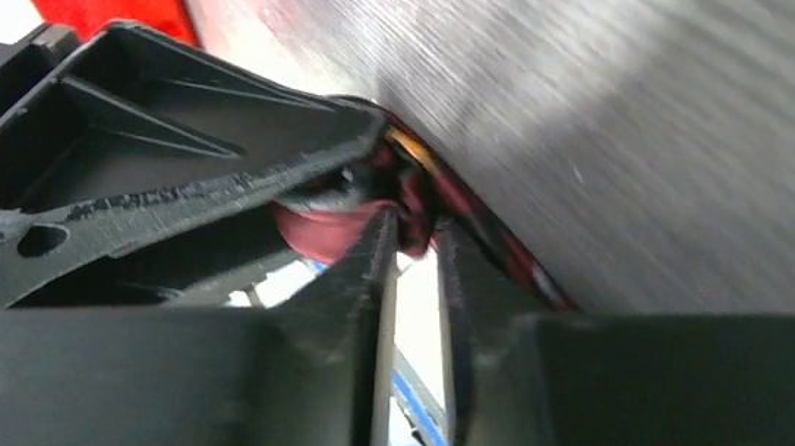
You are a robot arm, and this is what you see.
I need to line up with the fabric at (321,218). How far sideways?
left by 0.026 metres
